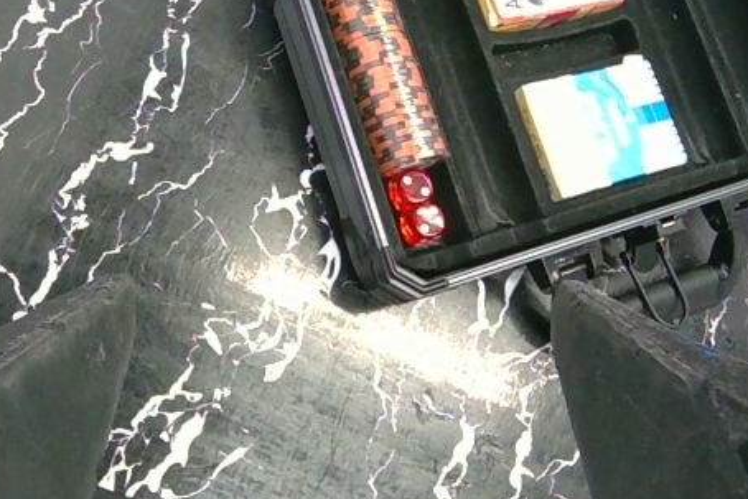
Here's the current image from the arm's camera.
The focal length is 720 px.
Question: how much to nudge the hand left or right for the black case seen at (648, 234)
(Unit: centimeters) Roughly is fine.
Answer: right 16

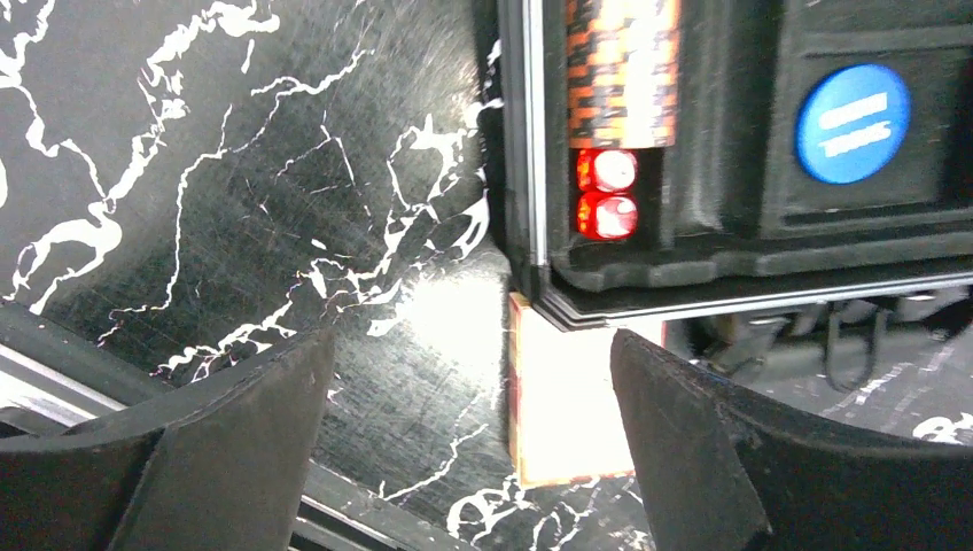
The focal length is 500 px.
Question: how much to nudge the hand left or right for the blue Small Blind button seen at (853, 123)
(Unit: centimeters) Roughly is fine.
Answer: right 16

